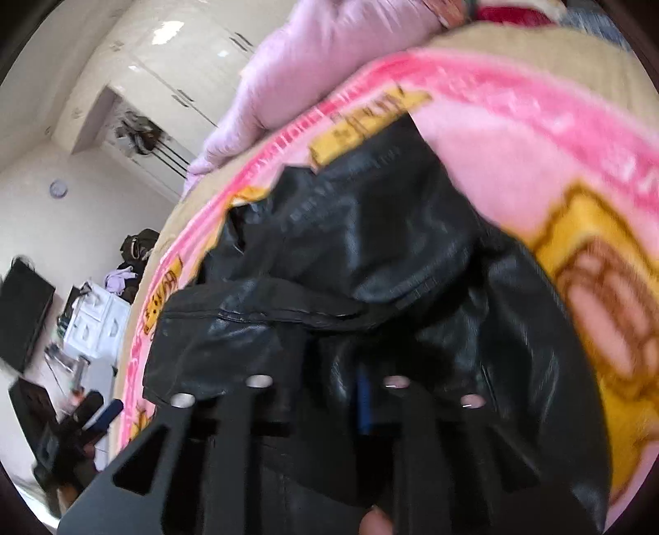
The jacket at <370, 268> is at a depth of 13.3 cm.
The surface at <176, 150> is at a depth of 251.6 cm.
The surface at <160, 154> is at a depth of 248.1 cm.
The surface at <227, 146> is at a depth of 88.2 cm.
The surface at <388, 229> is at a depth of 14.7 cm.
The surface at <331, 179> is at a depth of 20.2 cm.
